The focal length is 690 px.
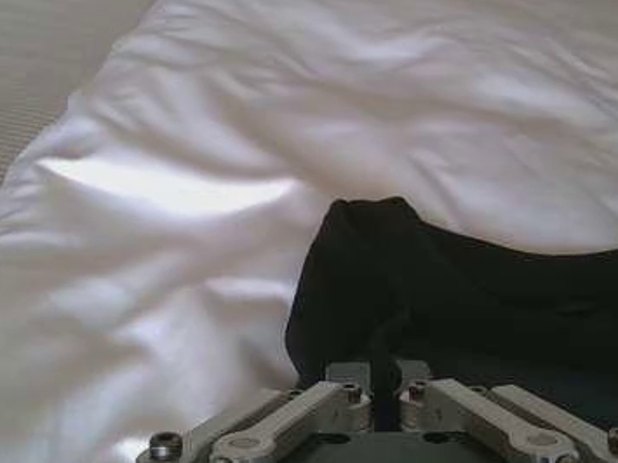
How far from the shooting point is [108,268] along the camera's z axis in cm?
30.5

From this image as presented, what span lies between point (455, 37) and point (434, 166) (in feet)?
0.747

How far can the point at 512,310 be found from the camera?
0.961ft

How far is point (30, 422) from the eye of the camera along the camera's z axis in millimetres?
237

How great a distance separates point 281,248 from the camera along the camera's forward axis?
0.314m

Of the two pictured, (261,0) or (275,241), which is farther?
(261,0)

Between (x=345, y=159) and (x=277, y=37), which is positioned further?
(x=277, y=37)

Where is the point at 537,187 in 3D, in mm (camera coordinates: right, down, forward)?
(133, -26, 394)

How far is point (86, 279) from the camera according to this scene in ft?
0.976

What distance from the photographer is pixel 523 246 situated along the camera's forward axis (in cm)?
34.9

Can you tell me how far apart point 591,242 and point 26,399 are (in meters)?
0.279

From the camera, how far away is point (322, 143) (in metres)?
0.398

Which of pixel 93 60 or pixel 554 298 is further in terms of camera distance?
pixel 93 60

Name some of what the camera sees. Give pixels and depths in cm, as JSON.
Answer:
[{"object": "T-shirt", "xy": [594, 345], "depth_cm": 28.1}]

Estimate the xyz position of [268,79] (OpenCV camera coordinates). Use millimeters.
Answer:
(-27, -104, 465)

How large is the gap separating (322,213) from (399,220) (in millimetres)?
40

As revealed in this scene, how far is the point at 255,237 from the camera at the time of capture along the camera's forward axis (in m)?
0.320

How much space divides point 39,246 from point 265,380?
128 mm
